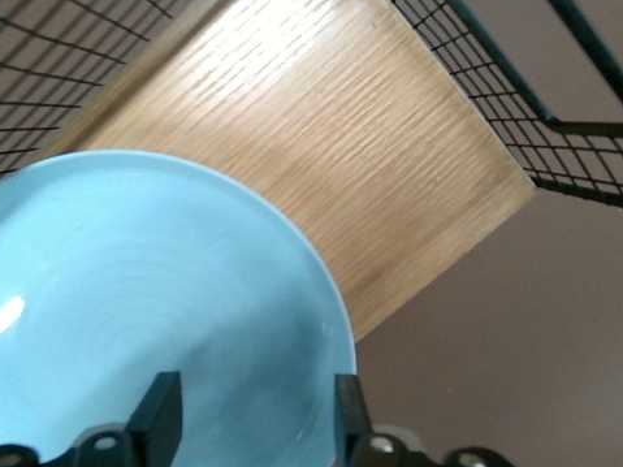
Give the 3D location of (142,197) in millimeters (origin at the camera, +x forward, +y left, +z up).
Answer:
(197, 67, 14)

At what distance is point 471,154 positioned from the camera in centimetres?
21.0

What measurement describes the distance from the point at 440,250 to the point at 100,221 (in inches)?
5.62

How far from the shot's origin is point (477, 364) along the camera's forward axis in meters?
0.41

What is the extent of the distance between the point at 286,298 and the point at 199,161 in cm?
6.7

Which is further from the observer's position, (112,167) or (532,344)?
(532,344)

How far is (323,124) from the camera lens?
0.21 meters

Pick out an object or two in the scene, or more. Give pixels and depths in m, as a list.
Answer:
- board (304, 128): 0.206 m
- plate (70, 298): 0.213 m

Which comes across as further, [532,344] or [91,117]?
[532,344]

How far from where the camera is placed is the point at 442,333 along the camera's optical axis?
1.315 feet

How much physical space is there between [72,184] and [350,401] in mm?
133

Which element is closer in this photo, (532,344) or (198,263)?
(198,263)

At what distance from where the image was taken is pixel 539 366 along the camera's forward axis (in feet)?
1.34

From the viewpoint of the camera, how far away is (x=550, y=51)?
359mm

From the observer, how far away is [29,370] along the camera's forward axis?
8.66 inches

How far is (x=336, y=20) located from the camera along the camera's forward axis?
0.20 meters

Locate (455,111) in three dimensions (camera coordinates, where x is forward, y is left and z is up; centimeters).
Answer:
(20.6, -5.9, 5.0)

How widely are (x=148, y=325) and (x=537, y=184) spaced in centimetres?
17.9
